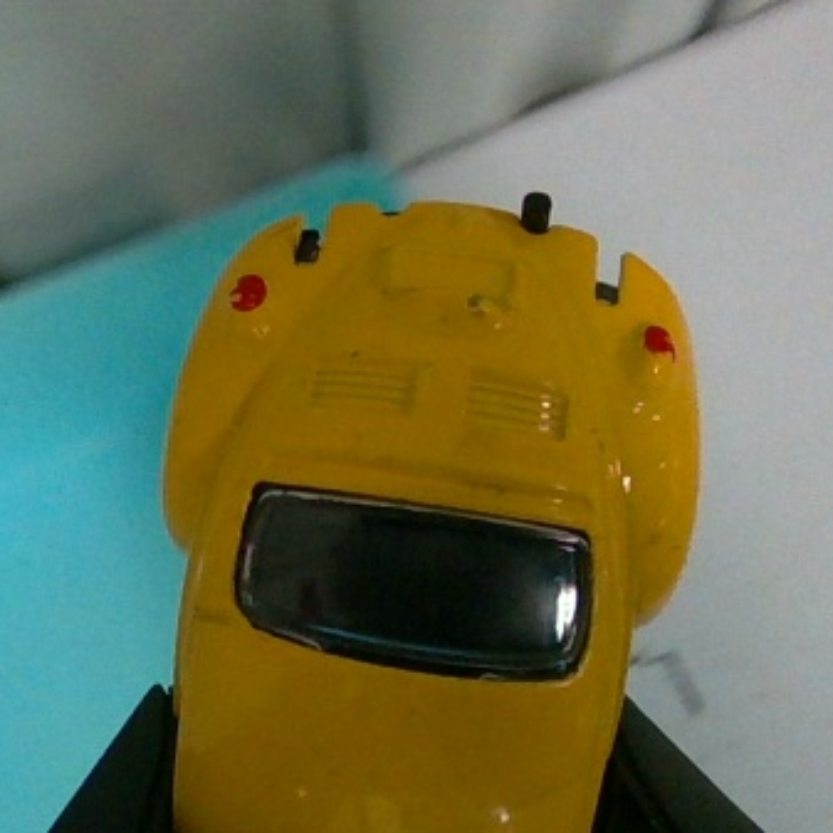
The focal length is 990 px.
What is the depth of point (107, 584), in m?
0.344
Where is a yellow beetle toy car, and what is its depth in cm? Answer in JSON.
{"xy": [433, 470], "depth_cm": 7.5}
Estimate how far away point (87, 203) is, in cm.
28.4
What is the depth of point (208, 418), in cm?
8.6
